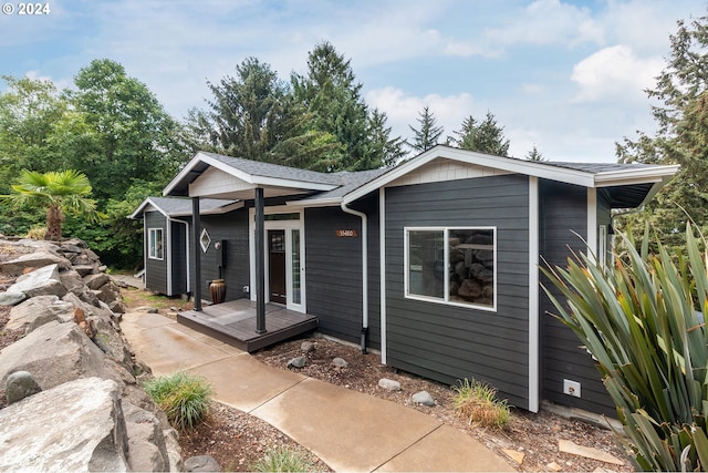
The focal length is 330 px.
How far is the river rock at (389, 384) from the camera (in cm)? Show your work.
Edge pixels: (378, 382), (401, 388)
True span ≈ 32.8 cm
Span in pixels = √((401 − 378)² + (388 − 382)²) = 24 px
Distance = focal length × true span ÷ span in pixels = 330 × 32.8 ÷ 24 = 451.0 cm
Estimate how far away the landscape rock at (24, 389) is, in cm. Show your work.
Edge pixels: (5, 401), (40, 385)
True span ≈ 19.5 cm
Span in pixels = √((40 − 5)² + (401 − 385)²) = 38 px
Distance = focal length × true span ÷ span in pixels = 330 × 19.5 ÷ 38 = 169.3 cm
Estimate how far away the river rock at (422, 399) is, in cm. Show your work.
Edge pixels: (411, 397), (435, 400)
True span ≈ 29.4 cm
Span in pixels = √((435 − 411)² + (400 − 397)²) = 24 px
Distance = focal length × true span ÷ span in pixels = 330 × 29.4 ÷ 24 = 404.2 cm
